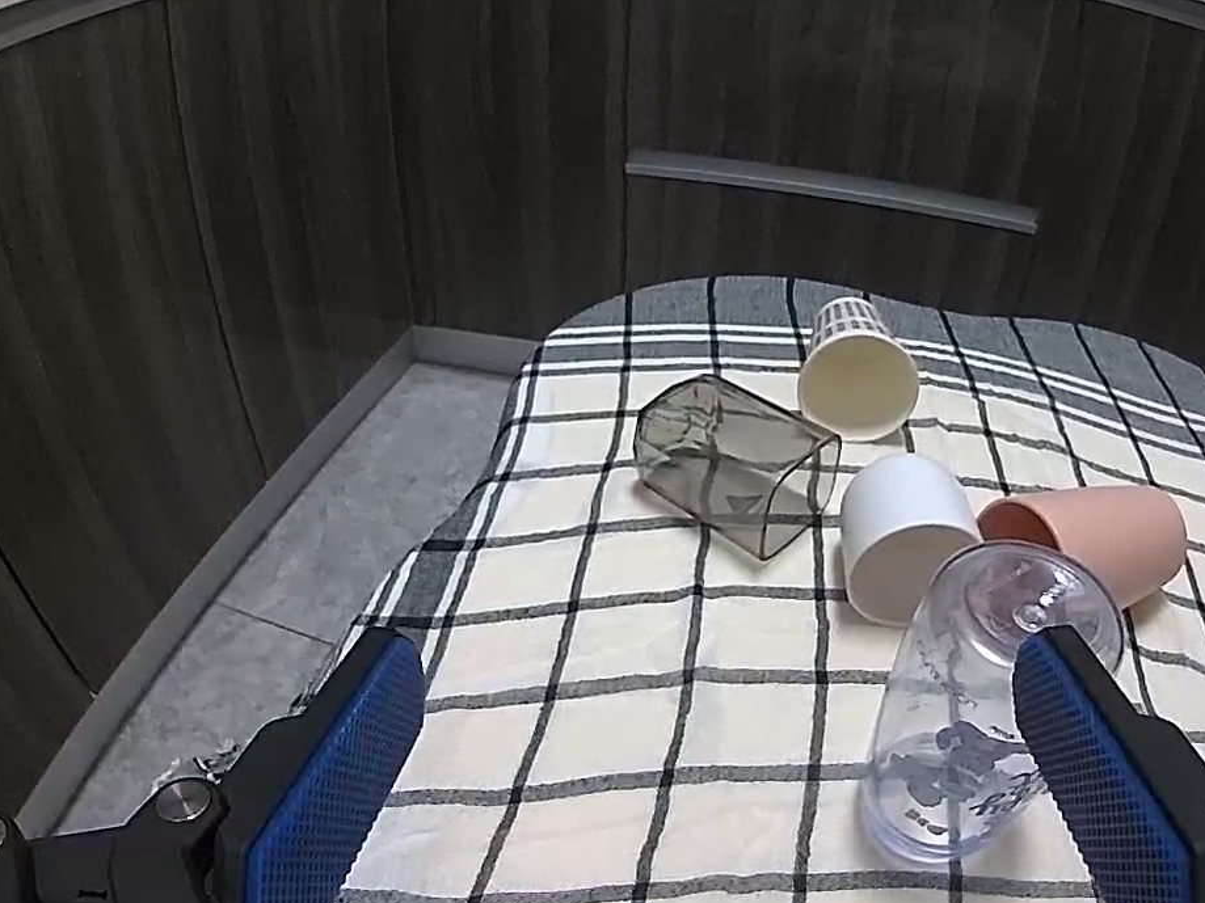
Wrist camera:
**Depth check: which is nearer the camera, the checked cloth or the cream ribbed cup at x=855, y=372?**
The checked cloth.

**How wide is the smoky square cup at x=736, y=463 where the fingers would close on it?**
3.0 in.

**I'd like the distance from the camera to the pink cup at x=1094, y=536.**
13.7 in.

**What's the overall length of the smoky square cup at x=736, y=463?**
4.6 in.

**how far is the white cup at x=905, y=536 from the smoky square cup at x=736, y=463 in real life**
3.6 in.

